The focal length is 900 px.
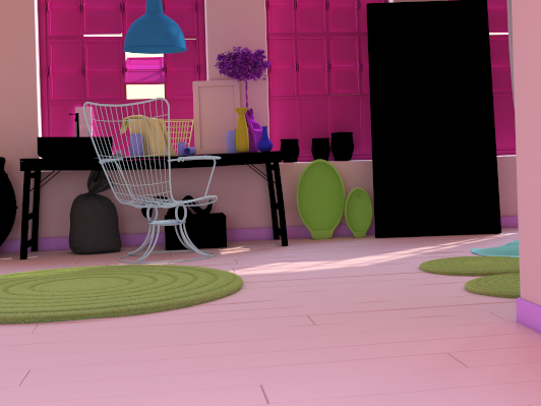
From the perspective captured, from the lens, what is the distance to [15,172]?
26.8 ft

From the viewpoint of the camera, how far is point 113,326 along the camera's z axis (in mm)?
4420

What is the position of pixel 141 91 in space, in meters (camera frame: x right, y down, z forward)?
(-1.75, -1.53, 12.41)

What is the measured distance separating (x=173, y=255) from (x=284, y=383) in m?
4.28

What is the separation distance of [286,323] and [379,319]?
444mm

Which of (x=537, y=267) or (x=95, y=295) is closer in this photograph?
(x=537, y=267)

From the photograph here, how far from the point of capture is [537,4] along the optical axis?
3.68 m

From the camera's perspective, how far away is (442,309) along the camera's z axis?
4.46m

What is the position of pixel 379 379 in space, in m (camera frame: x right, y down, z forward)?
(0.38, 0.61, 3.17)

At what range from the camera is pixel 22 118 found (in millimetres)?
8141

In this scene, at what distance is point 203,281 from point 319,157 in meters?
3.30

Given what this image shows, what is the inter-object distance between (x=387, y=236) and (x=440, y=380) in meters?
5.06

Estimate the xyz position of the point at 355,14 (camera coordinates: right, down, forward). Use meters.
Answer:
(0.82, -1.83, 8.64)

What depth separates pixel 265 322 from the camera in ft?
14.3

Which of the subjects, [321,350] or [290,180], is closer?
[321,350]

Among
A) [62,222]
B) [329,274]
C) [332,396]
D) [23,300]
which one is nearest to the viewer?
[332,396]

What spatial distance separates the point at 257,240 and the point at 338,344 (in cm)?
461

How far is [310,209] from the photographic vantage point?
8.41m

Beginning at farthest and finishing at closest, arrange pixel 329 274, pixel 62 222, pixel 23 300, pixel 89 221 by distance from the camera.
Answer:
pixel 62 222
pixel 89 221
pixel 329 274
pixel 23 300

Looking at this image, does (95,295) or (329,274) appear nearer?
(95,295)

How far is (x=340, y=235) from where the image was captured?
849 cm

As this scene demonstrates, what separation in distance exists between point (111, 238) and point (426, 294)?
3.58 metres

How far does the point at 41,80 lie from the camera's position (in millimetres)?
8338
